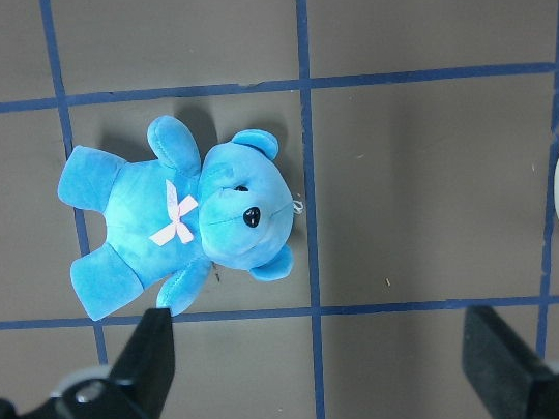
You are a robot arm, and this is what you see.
Depth of point (x=211, y=101) from the viewer?
18 in
Distance of point (x=65, y=98) from the lens?
18 in
What's the depth to point (x=95, y=7)?
18 in
Between point (x=95, y=7) and point (x=296, y=295), how far is it?
13 in
Compute the depth of point (x=296, y=295) in camera coordinates.
19 in
